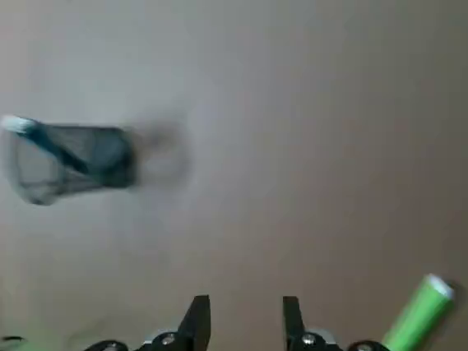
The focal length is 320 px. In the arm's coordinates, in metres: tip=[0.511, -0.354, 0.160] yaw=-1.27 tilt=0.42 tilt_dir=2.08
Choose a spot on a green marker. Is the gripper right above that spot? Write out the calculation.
Green marker: pixel (419, 316)
Going straight down, the gripper lands at: (324, 225)
Gap right in the picture ≈ 0.087 m
Gap up in the picture ≈ -0.079 m
Picture right, in the arm's axes = (cos(yaw), sin(yaw)) = (cos(-1.27), sin(-1.27)) = (0.296, -0.955)
Picture up, in the arm's axes = (-sin(yaw), cos(yaw)) = (0.955, 0.296)
Move = gap right × picture right + gap up × picture up = 0.087 × (0.296, -0.955) + (-0.079) × (0.955, 0.296) = (-0.050, -0.106) m
Target = tip + move = (0.511, -0.354) + (-0.050, -0.106) = (0.461, -0.460) m
Length of the move = √((-0.050)² + (-0.106)²) = 0.117 m
Lined up (within 0.02 m)? 0.117 ≥ 0.02, so no
